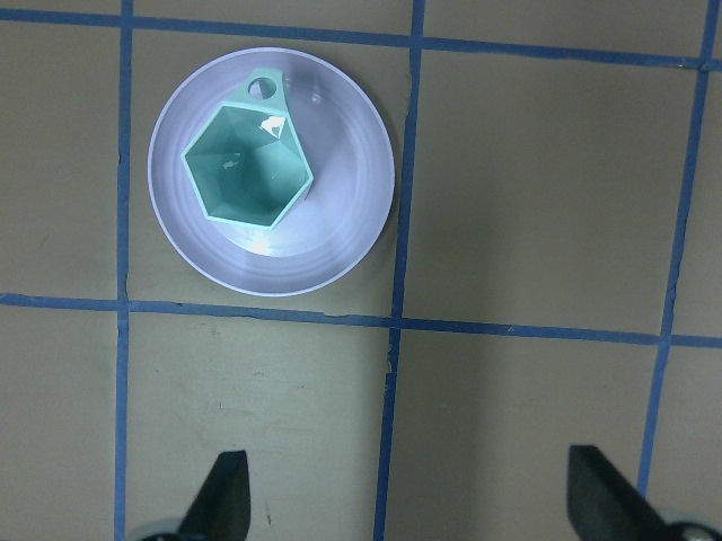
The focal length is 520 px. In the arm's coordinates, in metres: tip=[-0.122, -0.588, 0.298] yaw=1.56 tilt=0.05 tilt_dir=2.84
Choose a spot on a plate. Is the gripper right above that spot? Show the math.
Plate: pixel (329, 230)
Spot straight below the gripper: (376, 314)
Offset right in the image ≈ -0.039 m
Offset up in the image ≈ 0.076 m
Image right, in the arm's axes = (cos(yaw), sin(yaw)) = (cos(1.56), sin(1.56)) = (0.011, 1.000)
Image up, in the arm's axes = (-sin(yaw), cos(yaw)) = (-1.000, 0.011)
Move = offset right * image right + offset up * image up = -0.039 * (0.011, 1.000) + 0.076 * (-1.000, 0.011) = (-0.076, -0.038) m
New position = tip + move = (-0.122, -0.588) + (-0.076, -0.038) = (-0.198, -0.626) m
Distance to move = sqrt((-0.076)^2 + (-0.038)^2) = 0.085 m
Lined up (within 0.02 m)? 0.085 >= 0.02, so no
